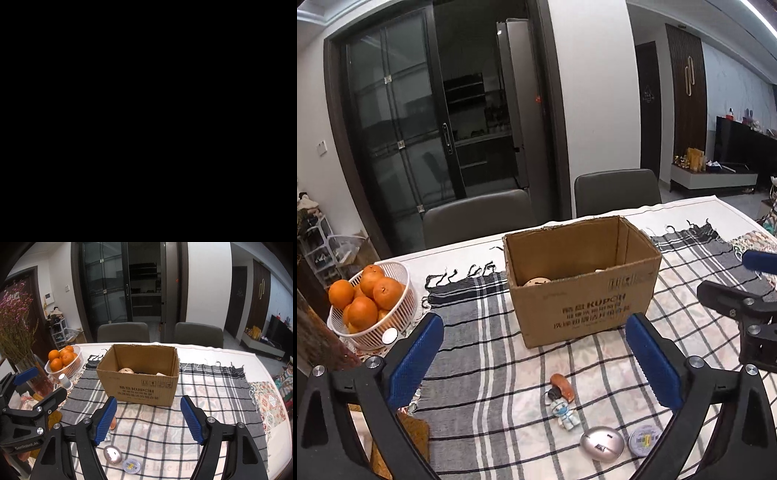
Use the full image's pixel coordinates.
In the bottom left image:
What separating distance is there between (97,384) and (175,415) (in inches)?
13.39

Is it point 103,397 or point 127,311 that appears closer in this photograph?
point 103,397

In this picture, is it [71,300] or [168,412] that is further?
[71,300]

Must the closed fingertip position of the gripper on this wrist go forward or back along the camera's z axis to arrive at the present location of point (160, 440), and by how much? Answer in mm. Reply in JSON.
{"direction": "forward", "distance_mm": 156}

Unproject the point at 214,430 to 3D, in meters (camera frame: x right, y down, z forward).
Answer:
(0.046, 0.044, 0.061)

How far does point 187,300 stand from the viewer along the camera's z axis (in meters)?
1.131

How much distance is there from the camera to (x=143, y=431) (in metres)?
0.309

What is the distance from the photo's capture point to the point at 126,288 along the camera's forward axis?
1174 mm

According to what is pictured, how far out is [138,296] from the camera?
8.992ft

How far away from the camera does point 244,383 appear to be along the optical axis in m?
0.403

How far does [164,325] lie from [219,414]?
157.1 centimetres

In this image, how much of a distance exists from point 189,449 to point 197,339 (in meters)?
0.640

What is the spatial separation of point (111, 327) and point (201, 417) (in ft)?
2.469

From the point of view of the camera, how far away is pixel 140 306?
9.749ft

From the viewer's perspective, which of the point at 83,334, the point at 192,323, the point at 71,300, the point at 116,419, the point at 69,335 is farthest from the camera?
the point at 83,334

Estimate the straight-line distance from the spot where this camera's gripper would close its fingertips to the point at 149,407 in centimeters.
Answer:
26.2

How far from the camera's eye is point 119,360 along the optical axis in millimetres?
443

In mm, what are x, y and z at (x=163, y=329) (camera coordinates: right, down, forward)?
(241, -620, 1709)

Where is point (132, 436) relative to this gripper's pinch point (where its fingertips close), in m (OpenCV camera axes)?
(-0.048, 0.173, 0.167)

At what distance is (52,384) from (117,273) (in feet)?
4.750

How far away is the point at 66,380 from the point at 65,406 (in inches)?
4.68

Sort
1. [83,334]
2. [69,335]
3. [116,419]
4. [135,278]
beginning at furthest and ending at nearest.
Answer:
[135,278] → [83,334] → [69,335] → [116,419]

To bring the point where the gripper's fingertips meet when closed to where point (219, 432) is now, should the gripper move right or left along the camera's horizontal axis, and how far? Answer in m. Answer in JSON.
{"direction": "right", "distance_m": 0.049}

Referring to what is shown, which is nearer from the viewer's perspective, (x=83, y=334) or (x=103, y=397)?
(x=103, y=397)

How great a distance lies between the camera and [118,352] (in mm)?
416

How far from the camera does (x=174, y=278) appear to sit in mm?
1128

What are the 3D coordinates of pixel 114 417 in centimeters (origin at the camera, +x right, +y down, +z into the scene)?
(-11.0, 16.1, 33.7)
